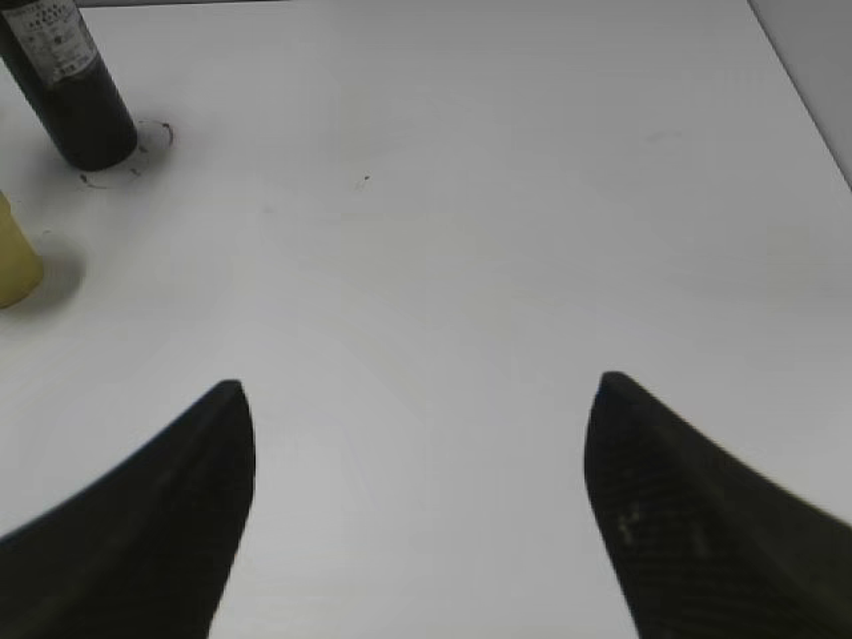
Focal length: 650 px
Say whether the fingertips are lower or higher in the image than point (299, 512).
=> higher
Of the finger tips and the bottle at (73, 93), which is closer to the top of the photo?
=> the bottle at (73, 93)
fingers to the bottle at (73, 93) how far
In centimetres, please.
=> 40.8
